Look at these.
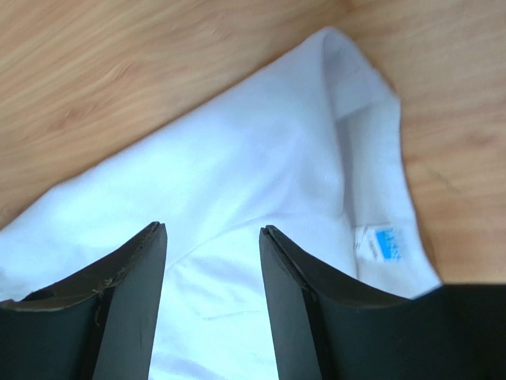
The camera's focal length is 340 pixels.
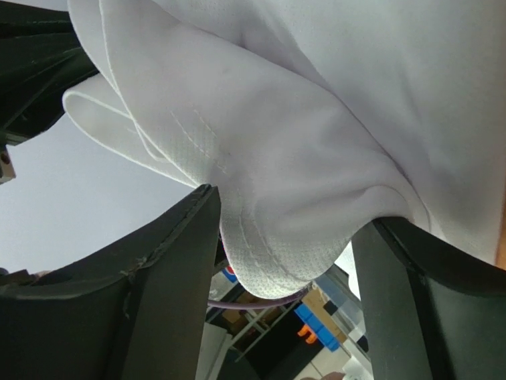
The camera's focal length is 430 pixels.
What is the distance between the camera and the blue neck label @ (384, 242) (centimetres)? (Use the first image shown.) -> 19.6 centimeters
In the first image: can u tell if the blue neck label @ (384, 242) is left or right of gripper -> Right
